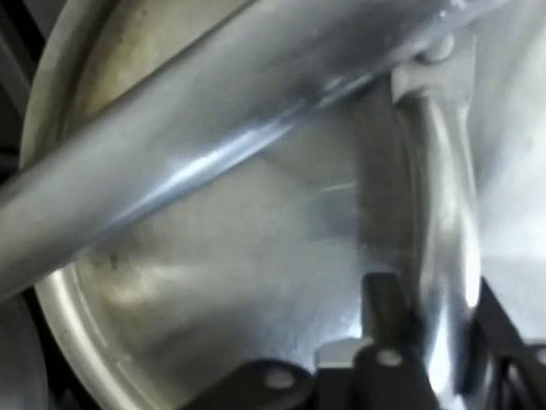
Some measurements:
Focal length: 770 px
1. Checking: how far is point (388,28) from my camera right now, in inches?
6.1 in from the camera.
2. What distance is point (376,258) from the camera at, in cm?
18.1 cm, roughly.
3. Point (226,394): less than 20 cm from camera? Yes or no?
yes
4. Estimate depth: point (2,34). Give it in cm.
29.0 cm from the camera.
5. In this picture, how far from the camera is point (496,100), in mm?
It's 172 mm away.
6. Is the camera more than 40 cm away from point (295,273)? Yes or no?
no
